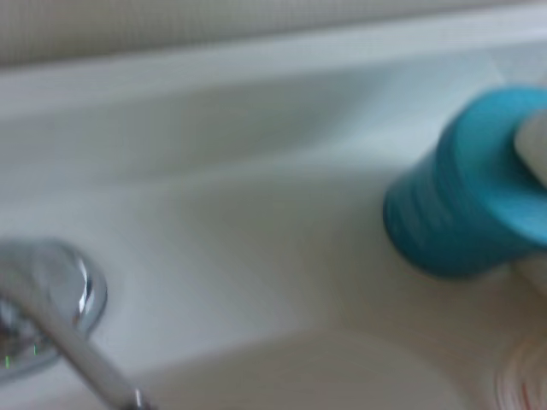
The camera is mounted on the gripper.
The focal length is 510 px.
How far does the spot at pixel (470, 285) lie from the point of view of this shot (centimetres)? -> 23 cm
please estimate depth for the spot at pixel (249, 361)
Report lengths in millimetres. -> 198 mm
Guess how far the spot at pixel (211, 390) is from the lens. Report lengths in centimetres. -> 19 cm
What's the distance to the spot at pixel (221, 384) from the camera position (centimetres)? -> 19 cm
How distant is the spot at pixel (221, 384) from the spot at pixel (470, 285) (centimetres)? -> 12 cm
